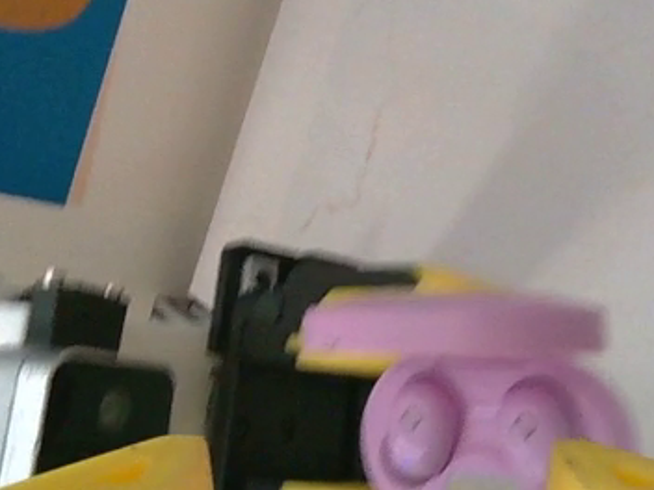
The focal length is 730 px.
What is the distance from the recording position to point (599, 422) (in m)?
0.137

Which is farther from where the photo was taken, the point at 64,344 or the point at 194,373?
the point at 194,373

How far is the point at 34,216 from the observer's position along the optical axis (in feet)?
2.309

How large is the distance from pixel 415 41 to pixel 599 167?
0.204 m

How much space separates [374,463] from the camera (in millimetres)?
165

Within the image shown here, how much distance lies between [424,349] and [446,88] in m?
0.441

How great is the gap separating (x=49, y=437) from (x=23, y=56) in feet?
1.913

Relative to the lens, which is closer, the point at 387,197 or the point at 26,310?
the point at 26,310

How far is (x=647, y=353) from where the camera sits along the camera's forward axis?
39.1cm

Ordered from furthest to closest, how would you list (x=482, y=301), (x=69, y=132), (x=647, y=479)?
1. (x=69, y=132)
2. (x=482, y=301)
3. (x=647, y=479)

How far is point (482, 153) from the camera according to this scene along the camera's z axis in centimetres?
50.1

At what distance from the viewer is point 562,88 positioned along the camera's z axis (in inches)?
18.05

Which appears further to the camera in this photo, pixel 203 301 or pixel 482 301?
pixel 203 301

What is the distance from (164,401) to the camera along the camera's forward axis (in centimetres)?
18.2

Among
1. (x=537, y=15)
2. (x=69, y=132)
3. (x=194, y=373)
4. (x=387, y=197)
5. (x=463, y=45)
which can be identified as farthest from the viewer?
(x=69, y=132)

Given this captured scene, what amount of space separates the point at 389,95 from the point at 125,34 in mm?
282

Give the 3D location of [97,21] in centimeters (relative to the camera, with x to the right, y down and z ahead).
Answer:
(-21.3, -20.9, 68.2)

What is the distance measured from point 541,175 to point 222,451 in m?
0.325

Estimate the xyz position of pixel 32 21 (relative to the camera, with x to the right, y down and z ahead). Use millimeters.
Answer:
(-260, -199, 650)

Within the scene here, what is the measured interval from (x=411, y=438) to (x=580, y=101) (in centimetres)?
35.0

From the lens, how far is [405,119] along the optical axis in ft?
1.848

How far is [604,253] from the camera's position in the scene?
0.420 metres

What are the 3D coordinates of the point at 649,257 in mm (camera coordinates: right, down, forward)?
(180, 7, 399)
